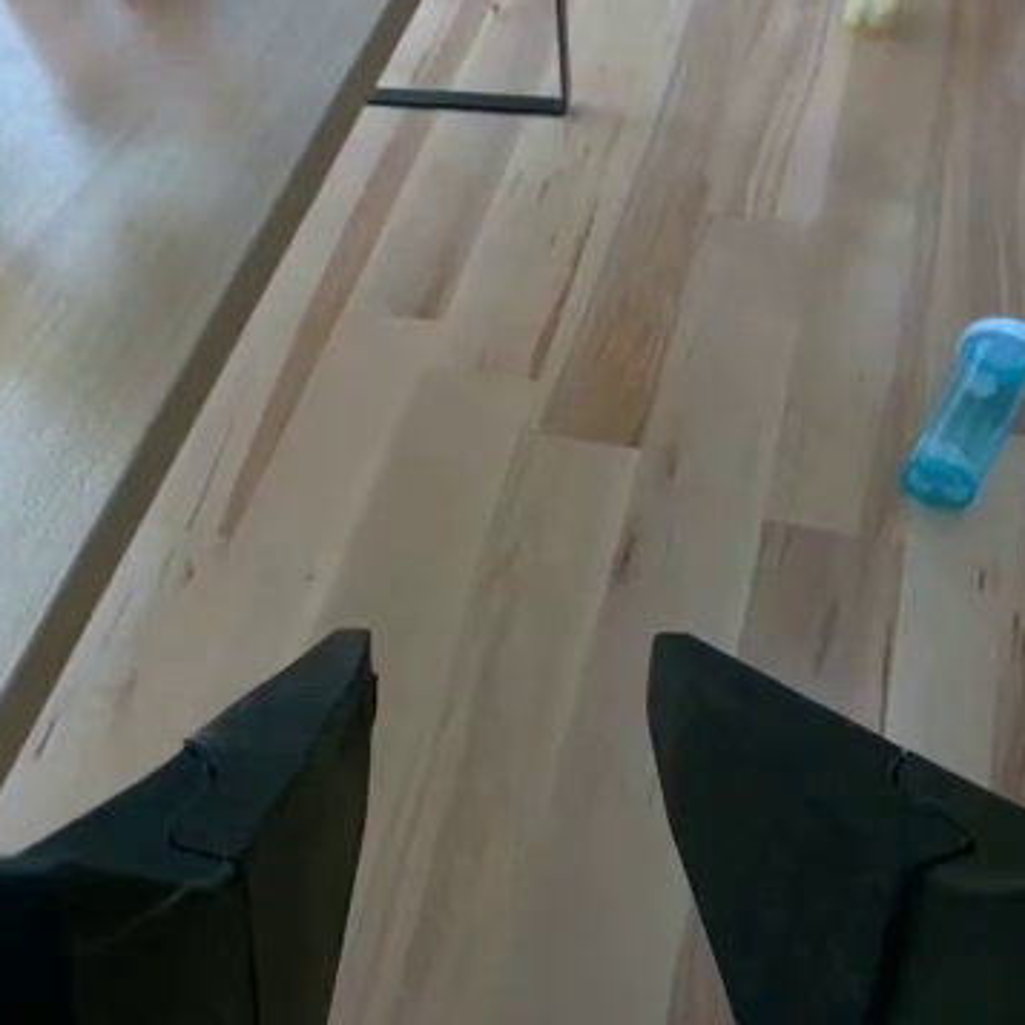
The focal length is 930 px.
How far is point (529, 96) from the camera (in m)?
0.436
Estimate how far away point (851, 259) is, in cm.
35.5
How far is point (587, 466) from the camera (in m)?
0.330
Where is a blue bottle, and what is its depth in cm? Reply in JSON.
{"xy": [957, 452], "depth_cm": 29.0}
